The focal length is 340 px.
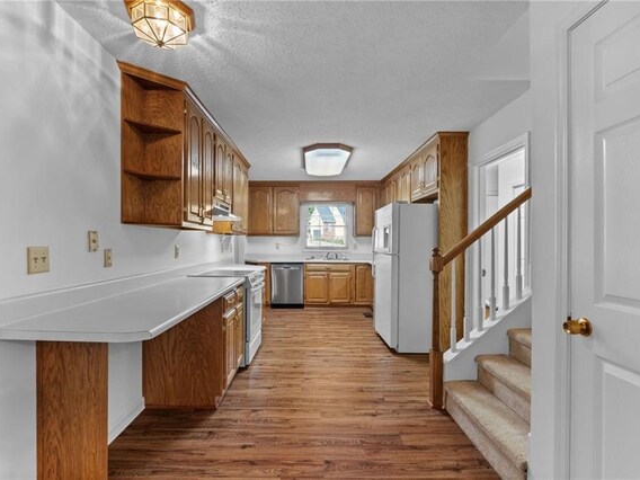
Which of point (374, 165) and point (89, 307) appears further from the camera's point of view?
point (374, 165)

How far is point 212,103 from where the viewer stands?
2786 mm

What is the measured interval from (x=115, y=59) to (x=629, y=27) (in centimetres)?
250

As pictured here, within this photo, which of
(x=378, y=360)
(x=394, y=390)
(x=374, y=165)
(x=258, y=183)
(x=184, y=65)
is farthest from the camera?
(x=258, y=183)

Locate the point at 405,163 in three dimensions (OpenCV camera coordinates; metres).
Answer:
(1.19, -1.07, 4.90)

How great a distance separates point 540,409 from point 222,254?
4.19m

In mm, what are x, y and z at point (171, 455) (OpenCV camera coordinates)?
(-844, 1226, 1932)

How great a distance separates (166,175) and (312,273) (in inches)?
161

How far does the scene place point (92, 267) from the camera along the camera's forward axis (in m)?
1.91

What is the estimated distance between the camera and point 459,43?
6.53 ft

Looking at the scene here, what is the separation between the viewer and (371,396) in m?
2.73

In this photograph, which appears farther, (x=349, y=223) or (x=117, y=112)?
(x=349, y=223)

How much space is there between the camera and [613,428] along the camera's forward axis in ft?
3.77

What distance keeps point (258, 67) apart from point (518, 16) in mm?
1464

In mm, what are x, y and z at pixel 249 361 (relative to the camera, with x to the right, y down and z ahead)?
(-679, 1163, 3290)

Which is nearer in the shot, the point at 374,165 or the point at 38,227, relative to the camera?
the point at 38,227

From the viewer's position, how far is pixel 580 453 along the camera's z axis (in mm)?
1287

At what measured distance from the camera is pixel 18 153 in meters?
1.42

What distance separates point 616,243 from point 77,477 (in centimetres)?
228

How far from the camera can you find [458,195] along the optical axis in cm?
376

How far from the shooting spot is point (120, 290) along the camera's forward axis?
2144 mm

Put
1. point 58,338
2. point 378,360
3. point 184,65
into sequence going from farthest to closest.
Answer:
1. point 378,360
2. point 184,65
3. point 58,338

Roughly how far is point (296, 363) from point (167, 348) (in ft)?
4.47
